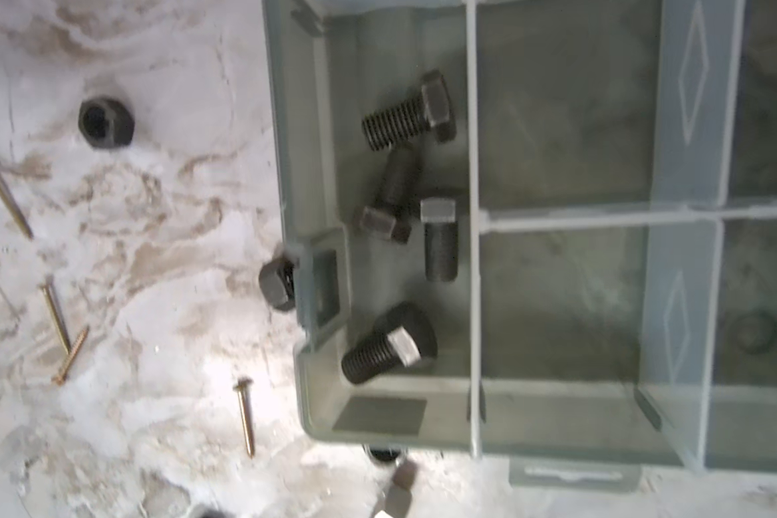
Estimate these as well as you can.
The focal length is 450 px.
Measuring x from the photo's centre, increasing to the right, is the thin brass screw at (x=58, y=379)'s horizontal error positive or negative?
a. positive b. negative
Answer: b
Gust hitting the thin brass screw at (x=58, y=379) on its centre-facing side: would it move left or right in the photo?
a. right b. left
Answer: b
